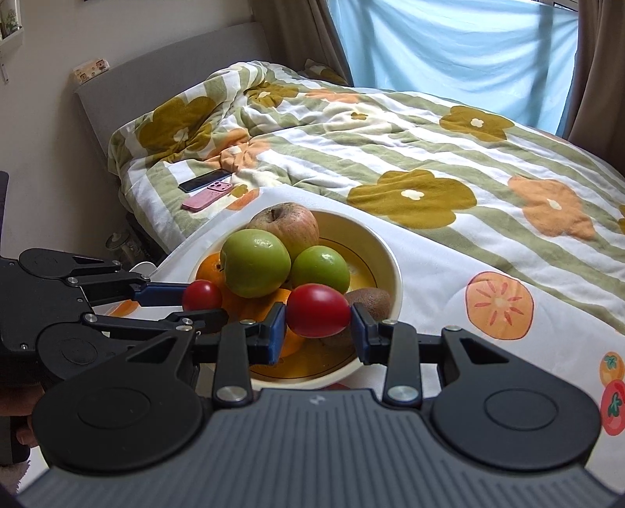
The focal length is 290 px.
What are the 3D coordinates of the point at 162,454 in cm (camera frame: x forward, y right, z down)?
(3.5, -2.7, 3.7)

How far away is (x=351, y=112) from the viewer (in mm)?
1006

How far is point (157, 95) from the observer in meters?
1.006

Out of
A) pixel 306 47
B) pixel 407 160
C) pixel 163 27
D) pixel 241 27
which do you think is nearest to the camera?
pixel 407 160

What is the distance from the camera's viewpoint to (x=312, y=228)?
0.272m

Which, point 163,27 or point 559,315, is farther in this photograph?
point 163,27

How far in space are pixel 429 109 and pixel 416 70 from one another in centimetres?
46.1

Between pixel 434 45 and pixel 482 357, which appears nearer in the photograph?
pixel 482 357

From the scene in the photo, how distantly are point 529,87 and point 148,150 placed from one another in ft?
5.485

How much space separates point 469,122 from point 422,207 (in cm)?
57.6

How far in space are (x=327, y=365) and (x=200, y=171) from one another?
823mm

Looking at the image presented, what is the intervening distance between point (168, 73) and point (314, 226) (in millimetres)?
1219

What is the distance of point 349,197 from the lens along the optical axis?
70.1cm

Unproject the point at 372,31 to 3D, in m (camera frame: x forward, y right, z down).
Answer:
(1.255, 0.308, -1.124)

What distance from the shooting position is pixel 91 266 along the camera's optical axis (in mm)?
156

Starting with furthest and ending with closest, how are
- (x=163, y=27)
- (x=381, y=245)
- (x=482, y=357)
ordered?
(x=163, y=27) → (x=381, y=245) → (x=482, y=357)

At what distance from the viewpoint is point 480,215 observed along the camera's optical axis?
582mm

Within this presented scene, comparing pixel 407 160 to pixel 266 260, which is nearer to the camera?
pixel 266 260

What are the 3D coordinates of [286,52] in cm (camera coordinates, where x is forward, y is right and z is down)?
(149.7, -17.7, -113.5)

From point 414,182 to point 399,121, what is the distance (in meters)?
0.392

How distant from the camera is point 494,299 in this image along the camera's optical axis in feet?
0.834

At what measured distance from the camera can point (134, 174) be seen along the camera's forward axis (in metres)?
0.836

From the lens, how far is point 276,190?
0.429m
